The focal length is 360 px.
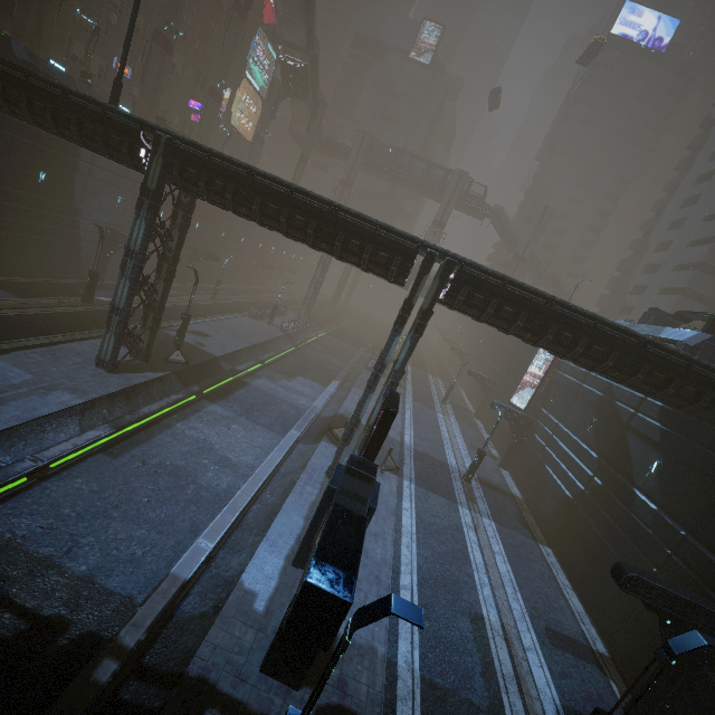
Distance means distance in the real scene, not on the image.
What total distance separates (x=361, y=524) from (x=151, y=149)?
18445 millimetres

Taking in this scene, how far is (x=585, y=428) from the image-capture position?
2259 cm

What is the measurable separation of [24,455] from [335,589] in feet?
42.8

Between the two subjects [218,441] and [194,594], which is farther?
[218,441]

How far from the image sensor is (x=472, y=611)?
543 inches

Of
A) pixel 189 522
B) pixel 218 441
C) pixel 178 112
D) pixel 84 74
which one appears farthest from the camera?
pixel 178 112

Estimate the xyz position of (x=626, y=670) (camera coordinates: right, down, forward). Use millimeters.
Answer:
(10410, 12142, 13852)

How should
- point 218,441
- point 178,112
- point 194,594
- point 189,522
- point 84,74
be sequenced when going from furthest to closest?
point 178,112 > point 84,74 > point 218,441 > point 189,522 > point 194,594

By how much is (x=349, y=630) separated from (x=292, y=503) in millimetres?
10154

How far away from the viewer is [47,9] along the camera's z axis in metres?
24.1

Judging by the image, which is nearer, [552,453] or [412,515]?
[412,515]

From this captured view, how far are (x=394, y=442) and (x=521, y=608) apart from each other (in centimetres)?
1218

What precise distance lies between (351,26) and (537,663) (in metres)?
105

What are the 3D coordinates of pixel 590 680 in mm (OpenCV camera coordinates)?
(8486, 11782, 13023)

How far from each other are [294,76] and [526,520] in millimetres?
57653

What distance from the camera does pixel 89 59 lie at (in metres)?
34.3

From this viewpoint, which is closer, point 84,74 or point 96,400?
point 96,400

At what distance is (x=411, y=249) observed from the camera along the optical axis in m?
15.0

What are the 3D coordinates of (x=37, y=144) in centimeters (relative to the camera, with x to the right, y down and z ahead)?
(-2066, -1374, 2308)

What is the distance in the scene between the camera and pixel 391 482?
20344 mm

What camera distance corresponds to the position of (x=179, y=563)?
11172 millimetres

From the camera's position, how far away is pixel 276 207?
15734 millimetres

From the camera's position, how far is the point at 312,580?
24.8 ft
